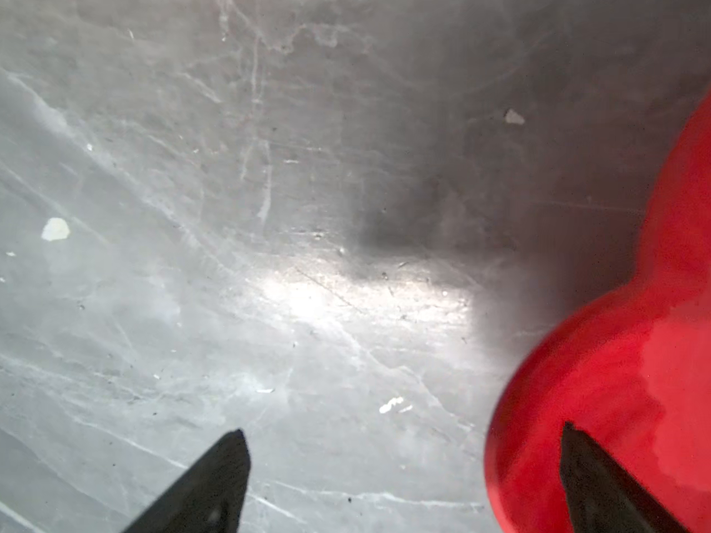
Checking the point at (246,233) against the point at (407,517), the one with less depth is the point at (246,233).
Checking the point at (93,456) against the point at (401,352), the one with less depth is the point at (401,352).
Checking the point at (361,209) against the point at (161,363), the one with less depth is the point at (361,209).
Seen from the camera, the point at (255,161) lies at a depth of 0.134 m.
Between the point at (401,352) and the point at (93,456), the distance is 0.167 m.
